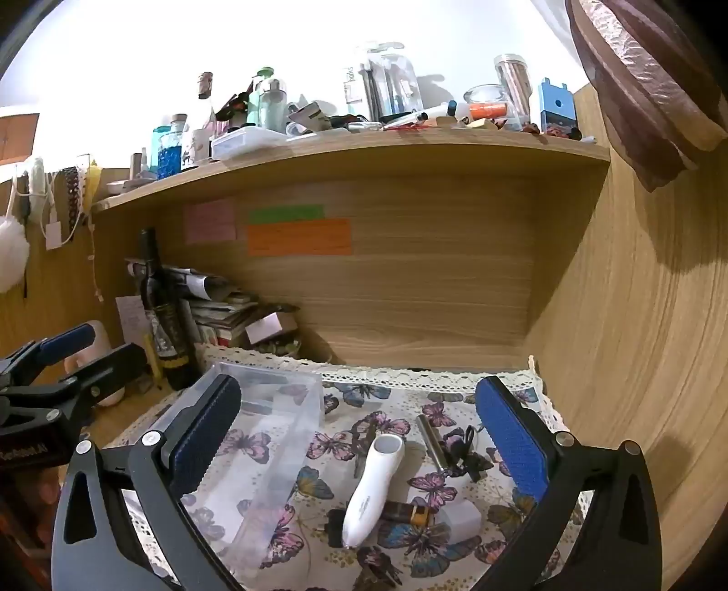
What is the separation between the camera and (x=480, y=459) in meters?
0.274

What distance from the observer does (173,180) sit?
27.2 centimetres

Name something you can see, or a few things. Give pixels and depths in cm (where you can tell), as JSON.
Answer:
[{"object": "metal tube", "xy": [432, 443], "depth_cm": 30.1}, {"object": "brown cylinder", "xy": [410, 514], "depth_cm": 21.1}, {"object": "butterfly cloth", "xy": [410, 537], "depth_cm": 19.1}, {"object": "black cord", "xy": [464, 450]}, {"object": "white block", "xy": [460, 518], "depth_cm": 19.8}]

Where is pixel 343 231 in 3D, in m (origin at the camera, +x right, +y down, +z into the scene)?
(-0.023, -0.120, 0.467)

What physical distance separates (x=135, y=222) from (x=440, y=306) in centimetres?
65.1

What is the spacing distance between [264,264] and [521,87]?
544 millimetres

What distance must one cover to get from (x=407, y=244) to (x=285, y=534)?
43.5 cm

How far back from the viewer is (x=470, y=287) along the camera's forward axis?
449 millimetres

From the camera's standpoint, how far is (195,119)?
289 mm

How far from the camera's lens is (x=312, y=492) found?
0.811ft

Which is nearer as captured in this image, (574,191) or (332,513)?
(332,513)

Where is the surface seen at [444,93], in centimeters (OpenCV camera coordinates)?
(15.0, -35.8, 36.8)

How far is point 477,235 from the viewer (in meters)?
0.418

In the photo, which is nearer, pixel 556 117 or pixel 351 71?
pixel 556 117

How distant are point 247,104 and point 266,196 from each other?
181 millimetres

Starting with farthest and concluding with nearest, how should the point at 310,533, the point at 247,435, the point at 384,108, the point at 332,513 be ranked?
the point at 384,108, the point at 247,435, the point at 332,513, the point at 310,533

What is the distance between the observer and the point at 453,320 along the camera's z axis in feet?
1.549

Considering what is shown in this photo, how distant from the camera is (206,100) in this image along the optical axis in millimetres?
288
